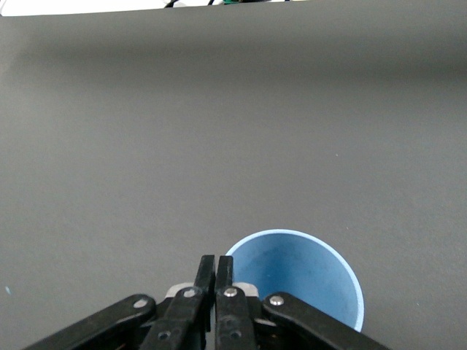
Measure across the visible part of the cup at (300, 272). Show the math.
Physical size ≈ 7.3 cm
Endpoints: (229, 249), (362, 292)
Size in pixels = √((362 − 229)² + (292 − 249)²) = 140 px
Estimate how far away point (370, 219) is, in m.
0.284
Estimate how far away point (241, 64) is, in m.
0.409
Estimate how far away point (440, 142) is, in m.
0.322
